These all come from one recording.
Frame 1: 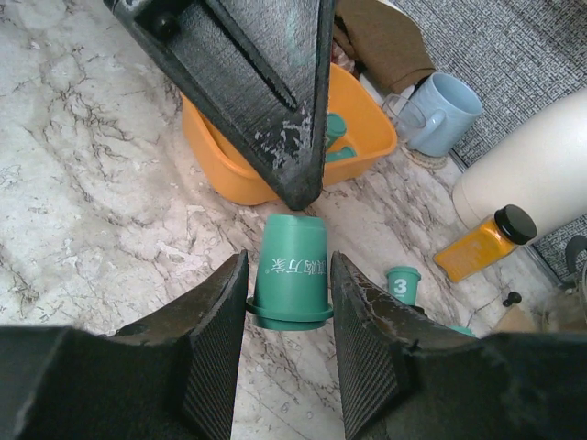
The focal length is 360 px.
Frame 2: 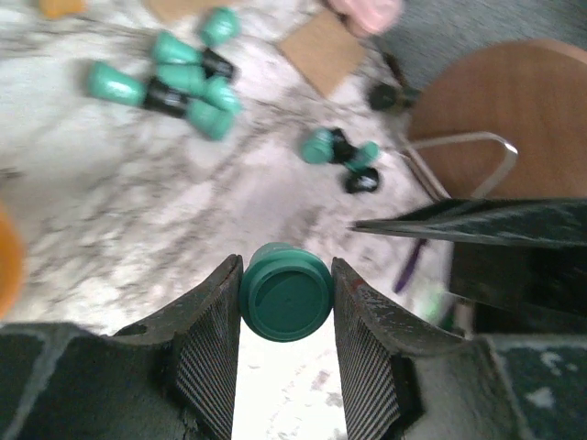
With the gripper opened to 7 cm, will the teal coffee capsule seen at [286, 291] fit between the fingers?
Yes.
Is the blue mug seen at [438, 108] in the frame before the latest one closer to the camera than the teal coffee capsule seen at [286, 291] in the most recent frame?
No.
